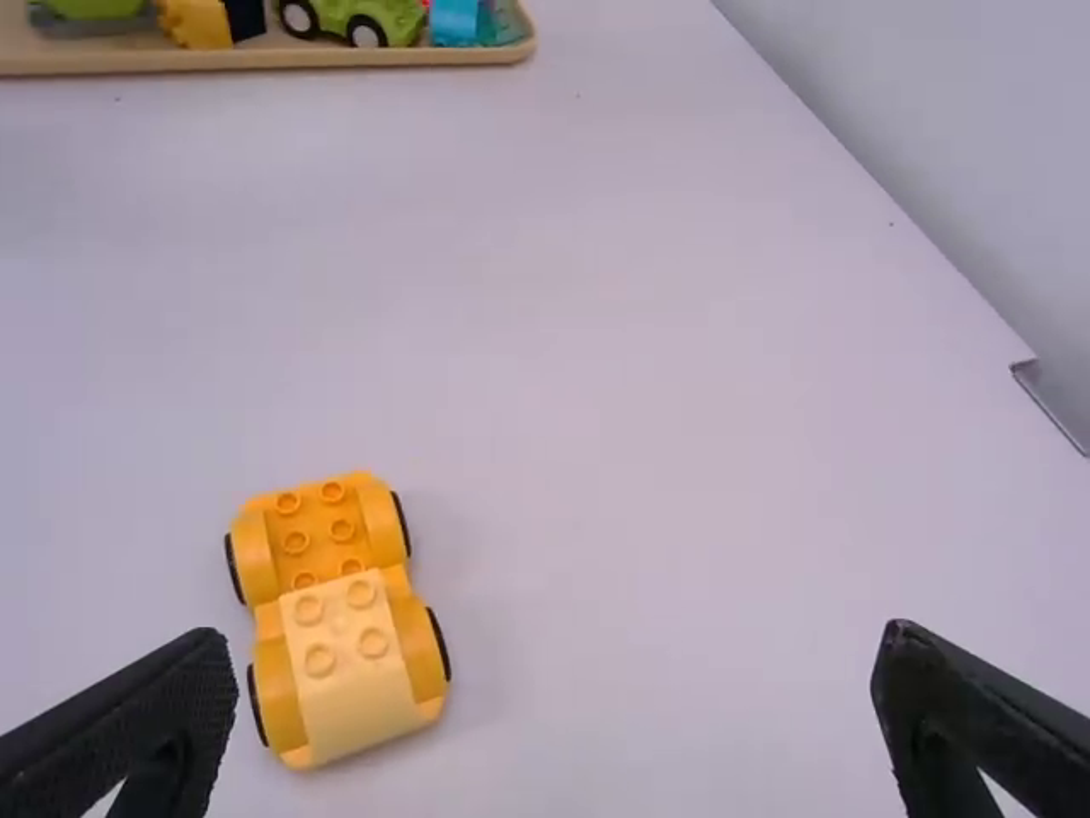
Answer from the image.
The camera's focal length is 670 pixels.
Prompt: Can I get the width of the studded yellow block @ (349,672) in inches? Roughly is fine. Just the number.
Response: 2

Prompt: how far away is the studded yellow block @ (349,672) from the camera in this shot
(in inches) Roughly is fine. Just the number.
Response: 8

